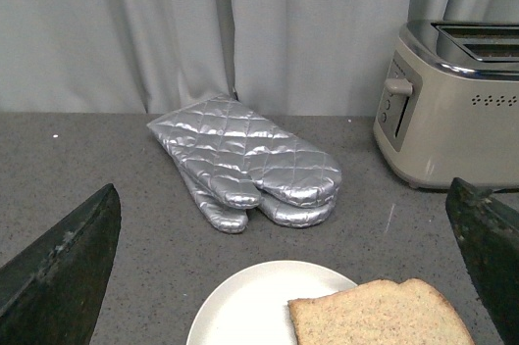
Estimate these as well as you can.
Is the toaster at (468, 106) to the left or right of the bread at (383, 314) in the image?
a. right
b. left
Answer:
a.
Quick check: is the plate at (243, 316) more than 700 millimeters away from the fingertips on the gripper, as the crow flies?
a. No
b. Yes
Answer:
a.
Does a forward translation of 80 millimeters leave the gripper's fingertips short of the point level with the bread at (383, 314)?
a. Yes
b. No
Answer:
a.
